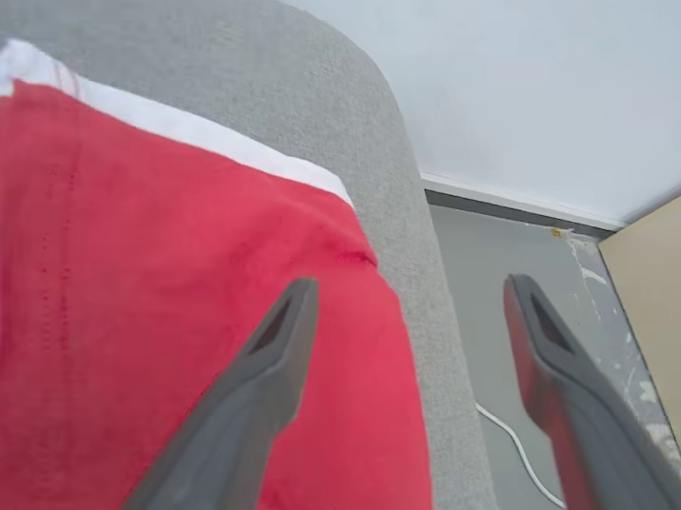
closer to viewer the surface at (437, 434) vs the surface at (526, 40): The surface at (437, 434)
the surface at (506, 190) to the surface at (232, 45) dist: 0.590 m
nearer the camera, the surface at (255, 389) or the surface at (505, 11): The surface at (255, 389)
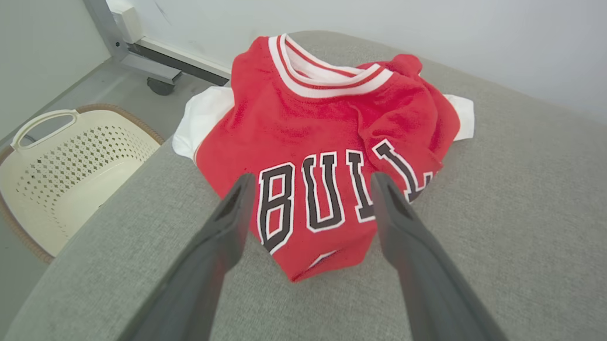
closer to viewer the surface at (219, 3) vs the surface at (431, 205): The surface at (431, 205)
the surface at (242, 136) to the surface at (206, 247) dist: 0.165 m
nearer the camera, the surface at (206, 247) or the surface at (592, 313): The surface at (206, 247)
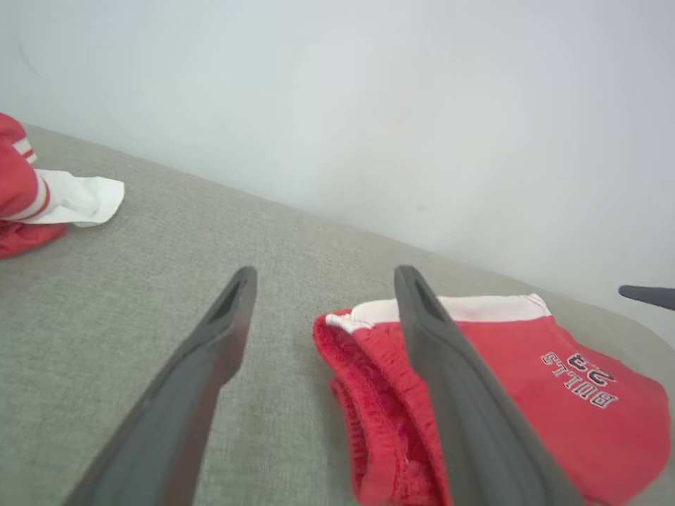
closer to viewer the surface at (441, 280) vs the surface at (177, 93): The surface at (441, 280)
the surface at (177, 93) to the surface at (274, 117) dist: 0.129 m
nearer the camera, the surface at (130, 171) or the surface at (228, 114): The surface at (130, 171)
